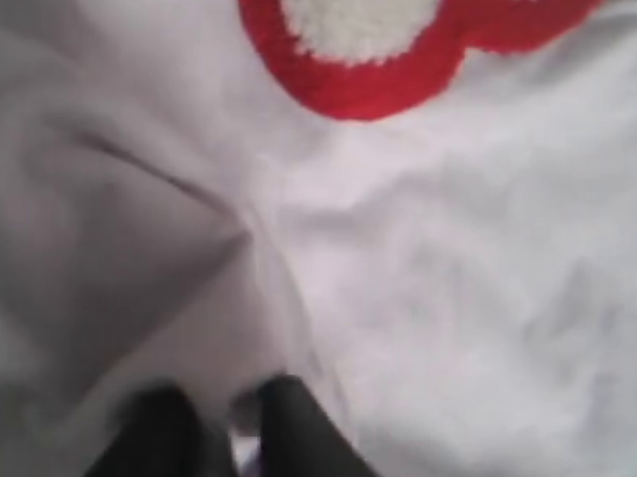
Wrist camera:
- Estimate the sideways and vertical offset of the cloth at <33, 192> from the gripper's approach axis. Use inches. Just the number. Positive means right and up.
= -1.3, 1.2
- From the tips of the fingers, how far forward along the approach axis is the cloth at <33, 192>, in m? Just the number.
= 0.027
